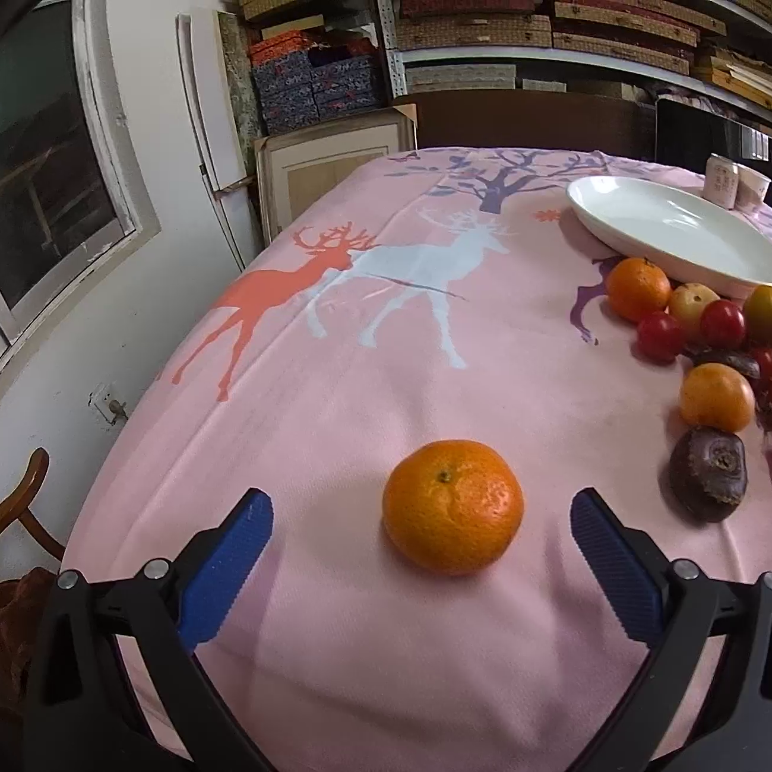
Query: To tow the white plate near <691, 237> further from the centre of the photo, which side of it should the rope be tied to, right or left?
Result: Right.
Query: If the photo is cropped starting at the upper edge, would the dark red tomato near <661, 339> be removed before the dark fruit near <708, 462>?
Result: Yes.
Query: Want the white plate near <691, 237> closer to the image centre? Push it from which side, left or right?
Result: Right.
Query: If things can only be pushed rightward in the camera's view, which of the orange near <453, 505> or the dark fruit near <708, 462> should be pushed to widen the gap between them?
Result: The dark fruit.
